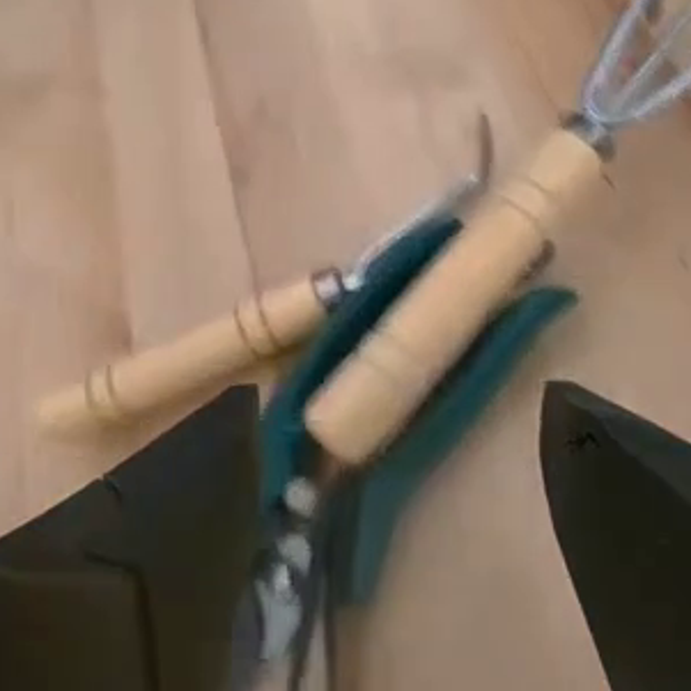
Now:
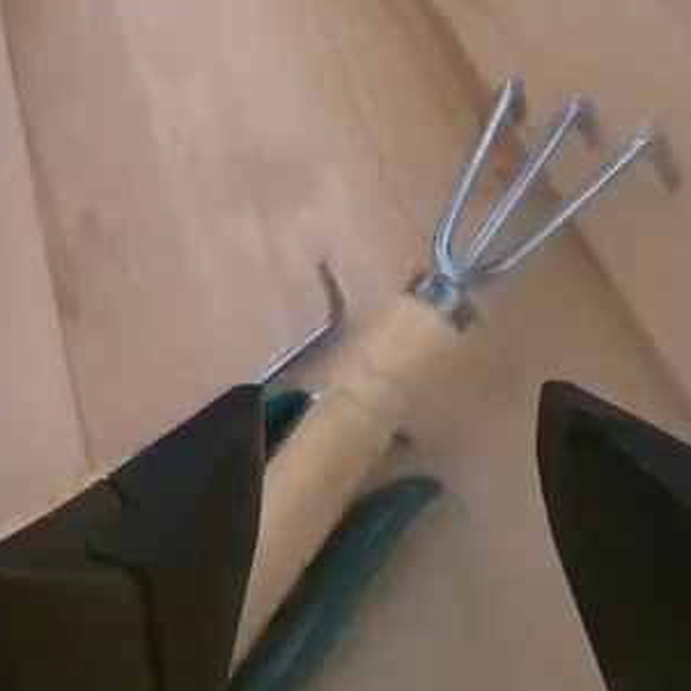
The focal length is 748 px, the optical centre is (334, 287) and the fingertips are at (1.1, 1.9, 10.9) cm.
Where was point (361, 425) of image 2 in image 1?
[521, 229]
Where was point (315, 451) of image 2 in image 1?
[480, 247]
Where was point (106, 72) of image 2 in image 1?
out of view
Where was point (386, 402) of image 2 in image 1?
[542, 213]
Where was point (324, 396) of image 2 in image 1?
[485, 207]
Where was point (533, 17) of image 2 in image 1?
out of view
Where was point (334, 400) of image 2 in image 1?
[498, 206]
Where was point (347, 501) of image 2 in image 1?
[499, 303]
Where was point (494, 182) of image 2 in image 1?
[625, 69]
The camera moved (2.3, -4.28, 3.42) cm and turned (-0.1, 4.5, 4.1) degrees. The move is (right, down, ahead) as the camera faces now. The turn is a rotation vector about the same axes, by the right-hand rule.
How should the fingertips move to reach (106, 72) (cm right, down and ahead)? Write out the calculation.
In image 1: out of view, so can't triangulate
Estimated depth ≈ 25.0 cm
Right of the camera = (x - centre x) × depth / focal length = (106 - 334) × 25.0 / 748 = -7.6 cm
Down from the camera = (y - centre y) × depth / focal length = (72 - 287) × 25.0 / 748 = -7.2 cm
Offset = (right, down, depth) - fingertips = (-7.6, -7.2, 25.0) - (1.1, 1.9, 10.9) = (-8.7, -9.1, 14.1) cm
Between the fingers? no
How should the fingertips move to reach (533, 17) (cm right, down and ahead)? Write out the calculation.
In image 1: out of view, so can't triangulate
Estimated depth ≈ 20.1 cm
Right of the camera = (x - centre x) × depth / focal length = (533 - 334) × 20.1 / 748 = 5.3 cm
Down from the camera = (y - centre y) × depth / focal length = (17 - 287) × 20.1 / 748 = -7.3 cm
Offset = (right, down, depth) - fingertips = (5.3, -7.3, 20.1) - (1.1, 1.9, 10.9) = (4.2, -9.2, 9.2) cm
Between the fingers? no
